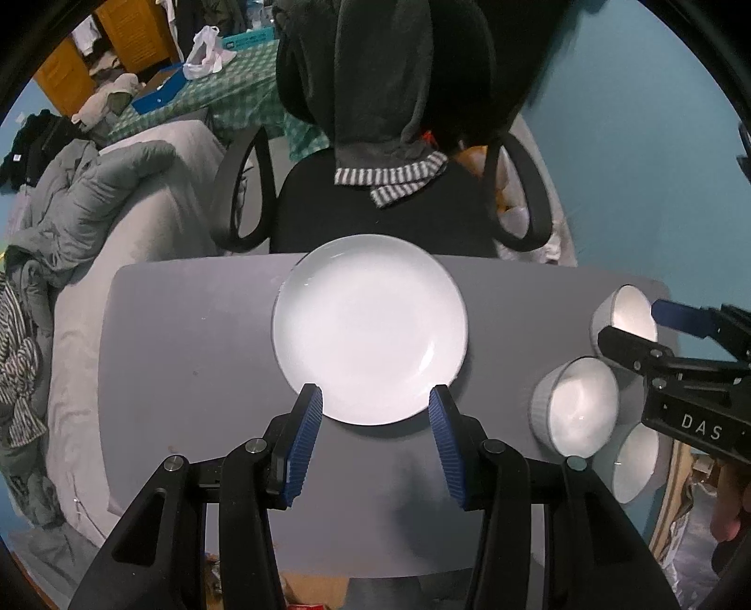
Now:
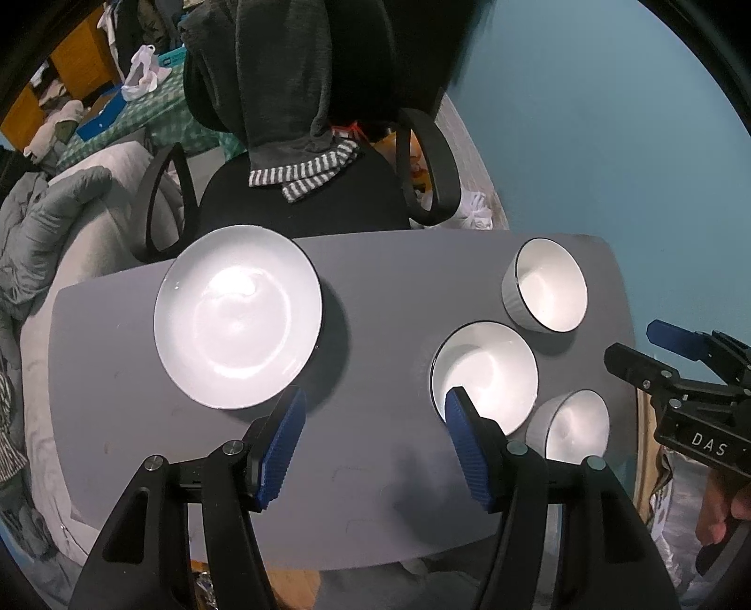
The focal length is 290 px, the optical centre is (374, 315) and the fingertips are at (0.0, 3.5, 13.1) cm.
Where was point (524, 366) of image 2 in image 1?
[608, 399]
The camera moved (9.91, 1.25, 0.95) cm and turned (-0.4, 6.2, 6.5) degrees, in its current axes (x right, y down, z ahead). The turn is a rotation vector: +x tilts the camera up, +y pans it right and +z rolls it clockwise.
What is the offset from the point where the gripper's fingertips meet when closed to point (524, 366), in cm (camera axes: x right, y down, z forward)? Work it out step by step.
Match in image 1: (608, 399)
Lens distortion: too large to triangulate
Estimated depth ≈ 25.7 cm
Right of the camera ≈ 14.9 cm
Down from the camera ≈ 5.0 cm
Offset = (right, down, depth) - fingertips = (14.9, 5.0, 25.7) - (0.0, 3.5, 13.1) = (14.9, 1.5, 12.6) cm
Between the fingers? no
